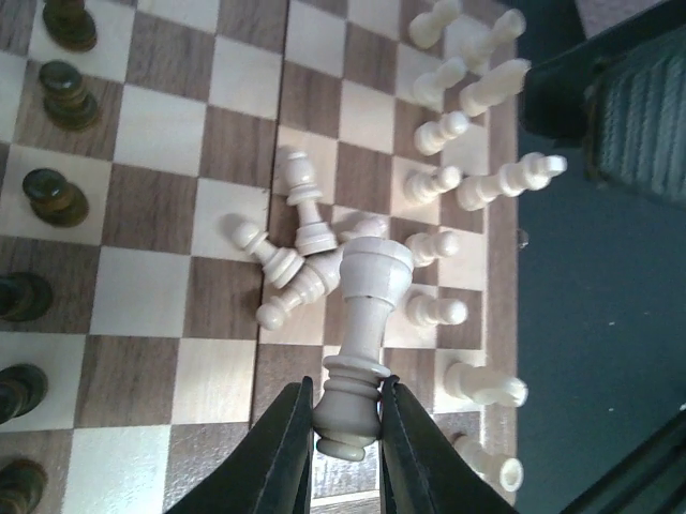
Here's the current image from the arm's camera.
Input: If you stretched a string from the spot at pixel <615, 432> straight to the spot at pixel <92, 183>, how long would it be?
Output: ~35.2 centimeters
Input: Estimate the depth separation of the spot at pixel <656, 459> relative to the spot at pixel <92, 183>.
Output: ~16.6 centimeters
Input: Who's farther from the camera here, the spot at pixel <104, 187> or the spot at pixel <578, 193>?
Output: The spot at pixel <578, 193>
